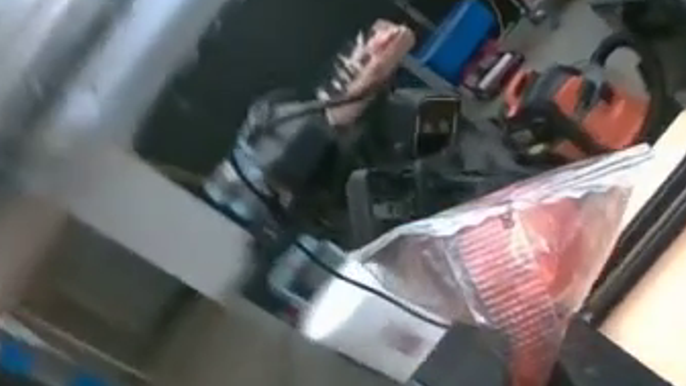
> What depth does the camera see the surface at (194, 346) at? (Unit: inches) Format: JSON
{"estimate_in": 199.1}
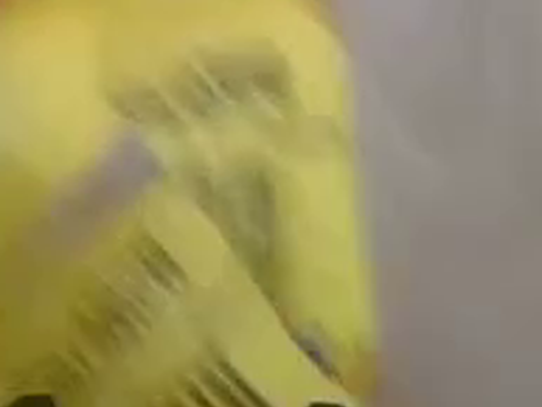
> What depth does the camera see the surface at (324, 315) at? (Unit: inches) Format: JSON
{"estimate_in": 4.9}
